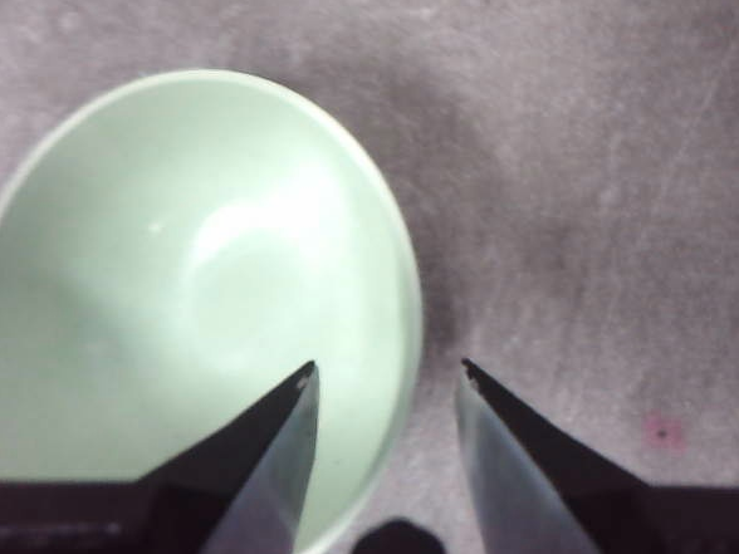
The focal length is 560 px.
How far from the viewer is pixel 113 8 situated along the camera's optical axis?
0.24 meters

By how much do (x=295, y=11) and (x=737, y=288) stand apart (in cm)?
17.4

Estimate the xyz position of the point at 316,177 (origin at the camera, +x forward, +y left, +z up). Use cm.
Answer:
(17.6, 1.7, 3.1)

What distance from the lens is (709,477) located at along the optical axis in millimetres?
153

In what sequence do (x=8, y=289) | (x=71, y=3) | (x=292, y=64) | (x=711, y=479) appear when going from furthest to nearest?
(x=71, y=3) → (x=292, y=64) → (x=8, y=289) → (x=711, y=479)

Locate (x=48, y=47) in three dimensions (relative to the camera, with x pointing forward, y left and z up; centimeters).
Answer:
(24.9, 13.9, 10.0)

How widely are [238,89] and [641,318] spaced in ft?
0.43

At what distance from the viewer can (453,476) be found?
0.17 m

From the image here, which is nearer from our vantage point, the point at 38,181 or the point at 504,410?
the point at 504,410

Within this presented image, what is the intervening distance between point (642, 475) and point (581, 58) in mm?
127

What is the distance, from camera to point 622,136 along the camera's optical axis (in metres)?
0.17

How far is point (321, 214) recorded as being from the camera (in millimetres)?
186

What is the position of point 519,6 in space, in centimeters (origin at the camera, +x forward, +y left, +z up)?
(18.5, -5.0, 9.0)

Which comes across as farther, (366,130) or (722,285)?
(366,130)

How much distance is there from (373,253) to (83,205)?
95 mm

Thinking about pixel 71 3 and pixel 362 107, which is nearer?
pixel 362 107

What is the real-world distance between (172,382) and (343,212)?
9.1 centimetres

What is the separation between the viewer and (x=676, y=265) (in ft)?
0.53

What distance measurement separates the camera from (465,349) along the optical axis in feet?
0.58

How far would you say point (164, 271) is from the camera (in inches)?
8.37

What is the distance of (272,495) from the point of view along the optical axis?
9.4 cm

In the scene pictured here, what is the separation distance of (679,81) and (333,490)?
0.15 meters

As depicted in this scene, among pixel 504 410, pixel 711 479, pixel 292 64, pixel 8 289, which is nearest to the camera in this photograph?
pixel 504 410
